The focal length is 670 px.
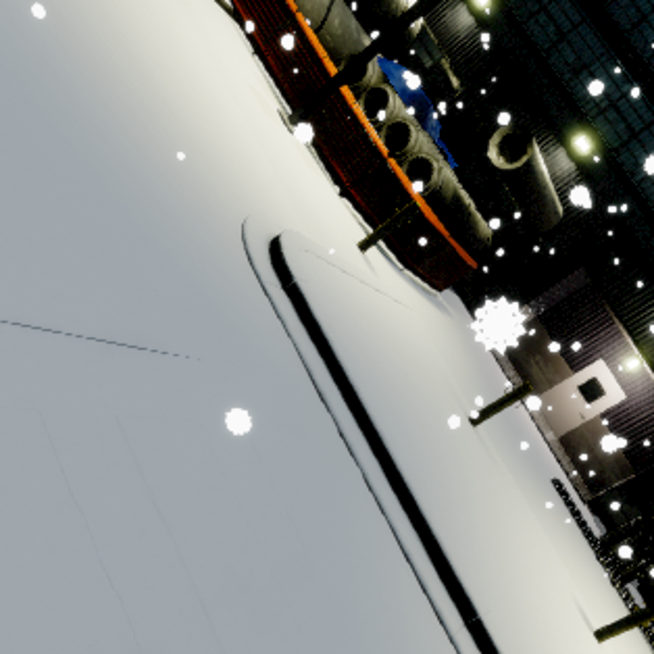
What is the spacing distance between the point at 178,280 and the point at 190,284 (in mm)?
175

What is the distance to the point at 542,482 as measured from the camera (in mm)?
14810

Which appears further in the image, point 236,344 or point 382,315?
point 382,315

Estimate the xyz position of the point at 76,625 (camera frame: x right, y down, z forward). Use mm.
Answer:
(-1167, 1399, 2963)

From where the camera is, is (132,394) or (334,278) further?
(334,278)

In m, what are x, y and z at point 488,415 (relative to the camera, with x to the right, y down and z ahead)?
(2.78, 1.57, 11.20)

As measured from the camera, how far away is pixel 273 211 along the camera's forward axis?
9973mm

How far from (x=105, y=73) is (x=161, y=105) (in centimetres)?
100

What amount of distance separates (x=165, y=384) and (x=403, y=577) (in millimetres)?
2994

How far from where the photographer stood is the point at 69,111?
252 inches

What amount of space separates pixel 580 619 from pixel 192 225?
26.5 ft

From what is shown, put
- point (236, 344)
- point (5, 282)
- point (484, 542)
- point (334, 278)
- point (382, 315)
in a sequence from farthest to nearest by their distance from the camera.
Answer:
point (382, 315) > point (334, 278) > point (484, 542) > point (236, 344) > point (5, 282)

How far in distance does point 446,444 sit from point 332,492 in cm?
365

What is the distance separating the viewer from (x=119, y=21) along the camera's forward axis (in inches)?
364

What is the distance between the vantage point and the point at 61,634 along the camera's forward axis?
288 centimetres

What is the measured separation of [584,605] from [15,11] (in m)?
11.0

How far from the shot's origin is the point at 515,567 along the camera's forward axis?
8.41 metres

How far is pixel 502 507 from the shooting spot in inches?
385

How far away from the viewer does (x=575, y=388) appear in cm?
2129

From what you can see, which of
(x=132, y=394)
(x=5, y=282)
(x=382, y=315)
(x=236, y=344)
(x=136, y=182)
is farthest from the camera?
(x=382, y=315)

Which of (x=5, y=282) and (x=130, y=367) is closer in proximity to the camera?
(x=5, y=282)

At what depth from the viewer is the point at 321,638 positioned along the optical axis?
4.42 metres

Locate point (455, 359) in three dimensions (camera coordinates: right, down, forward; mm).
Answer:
(2823, 790, 14514)
